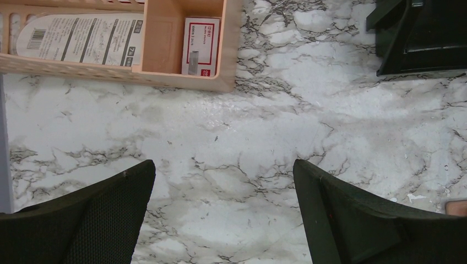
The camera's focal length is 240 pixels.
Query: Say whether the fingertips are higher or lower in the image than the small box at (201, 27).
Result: lower
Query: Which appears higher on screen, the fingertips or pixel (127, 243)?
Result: the fingertips
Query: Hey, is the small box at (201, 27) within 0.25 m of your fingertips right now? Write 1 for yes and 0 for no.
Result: 1
